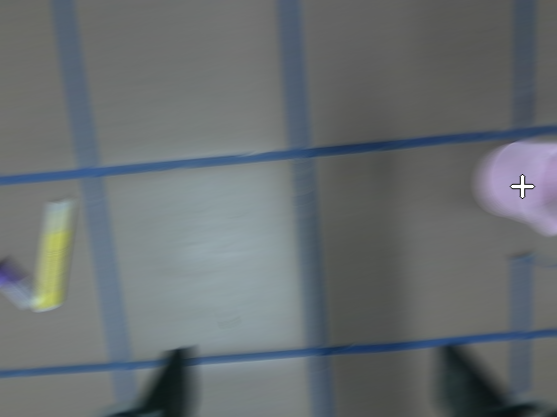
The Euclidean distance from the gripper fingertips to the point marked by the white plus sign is 29.3 cm.
